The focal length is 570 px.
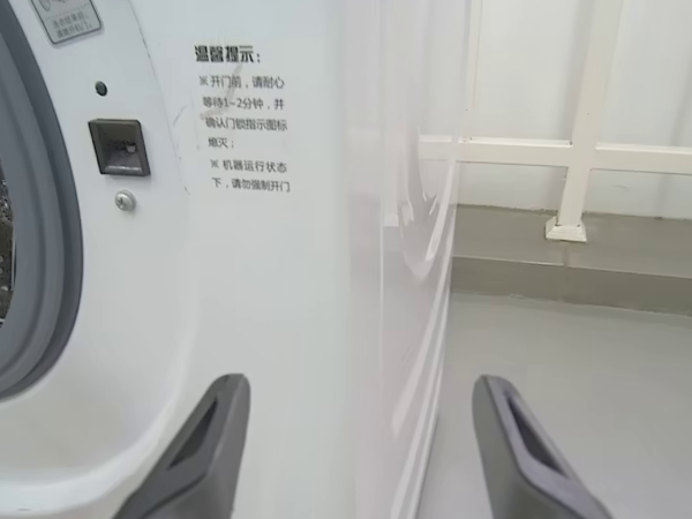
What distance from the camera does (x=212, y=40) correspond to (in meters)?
0.17

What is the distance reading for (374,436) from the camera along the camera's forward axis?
0.27 m

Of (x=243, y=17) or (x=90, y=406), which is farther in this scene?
(x=90, y=406)

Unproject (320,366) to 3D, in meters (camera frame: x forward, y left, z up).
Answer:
(0.220, 0.010, -0.042)

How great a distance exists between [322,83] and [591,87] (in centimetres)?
84.0

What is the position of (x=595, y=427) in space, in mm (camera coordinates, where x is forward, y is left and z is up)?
(714, -319, -215)

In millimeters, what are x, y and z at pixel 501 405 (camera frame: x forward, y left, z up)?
(90, -25, -23)

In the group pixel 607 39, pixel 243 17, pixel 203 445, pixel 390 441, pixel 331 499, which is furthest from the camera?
pixel 607 39

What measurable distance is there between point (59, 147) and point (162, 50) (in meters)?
0.08

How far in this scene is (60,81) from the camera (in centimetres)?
21.5

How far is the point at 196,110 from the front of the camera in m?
0.18

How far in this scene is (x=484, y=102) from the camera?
99.4cm

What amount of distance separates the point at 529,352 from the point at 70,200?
75.3 cm

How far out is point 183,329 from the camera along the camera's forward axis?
0.24 meters

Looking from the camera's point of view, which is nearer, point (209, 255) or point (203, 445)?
point (203, 445)

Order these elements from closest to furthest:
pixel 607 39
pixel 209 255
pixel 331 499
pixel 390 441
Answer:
pixel 209 255, pixel 331 499, pixel 390 441, pixel 607 39

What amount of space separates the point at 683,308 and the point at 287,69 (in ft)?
3.18

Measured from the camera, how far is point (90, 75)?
210 millimetres

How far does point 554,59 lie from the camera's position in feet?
3.09

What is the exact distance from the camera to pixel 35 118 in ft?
0.73

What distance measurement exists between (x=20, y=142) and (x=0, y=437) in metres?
0.21

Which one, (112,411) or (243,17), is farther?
(112,411)

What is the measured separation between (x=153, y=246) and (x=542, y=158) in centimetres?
83.7
